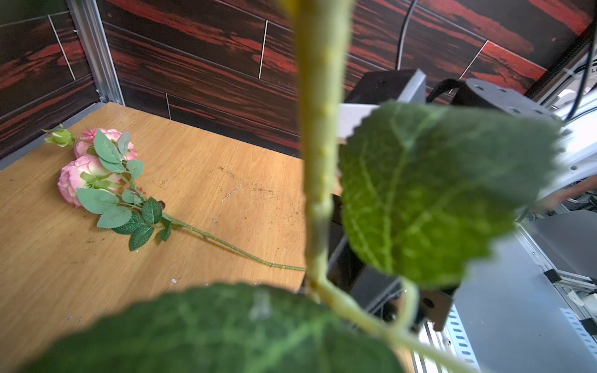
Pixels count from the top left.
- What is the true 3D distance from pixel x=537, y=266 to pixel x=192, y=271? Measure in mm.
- 912 mm
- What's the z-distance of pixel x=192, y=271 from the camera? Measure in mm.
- 322 mm
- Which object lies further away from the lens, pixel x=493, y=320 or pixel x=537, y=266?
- pixel x=537, y=266
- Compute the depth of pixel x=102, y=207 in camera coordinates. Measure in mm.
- 315 mm
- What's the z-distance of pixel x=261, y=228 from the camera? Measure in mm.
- 410 mm
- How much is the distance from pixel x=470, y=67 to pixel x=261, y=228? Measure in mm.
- 573 mm
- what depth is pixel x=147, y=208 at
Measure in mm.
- 336 mm
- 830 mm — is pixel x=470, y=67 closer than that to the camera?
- yes
